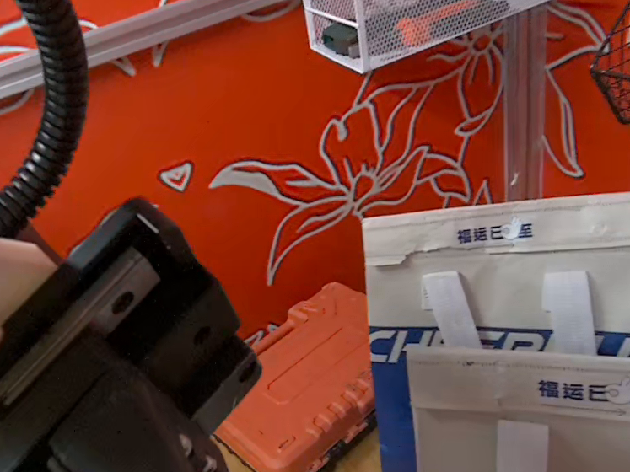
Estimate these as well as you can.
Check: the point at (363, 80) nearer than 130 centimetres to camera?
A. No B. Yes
B.

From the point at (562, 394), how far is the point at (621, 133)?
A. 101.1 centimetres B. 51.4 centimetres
B.

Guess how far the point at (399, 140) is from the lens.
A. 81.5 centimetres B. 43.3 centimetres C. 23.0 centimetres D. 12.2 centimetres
A.

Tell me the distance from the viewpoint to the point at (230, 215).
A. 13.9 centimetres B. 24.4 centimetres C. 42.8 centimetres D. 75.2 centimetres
D.

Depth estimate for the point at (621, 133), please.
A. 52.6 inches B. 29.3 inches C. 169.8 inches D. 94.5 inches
B.

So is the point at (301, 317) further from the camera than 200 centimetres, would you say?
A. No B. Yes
A.

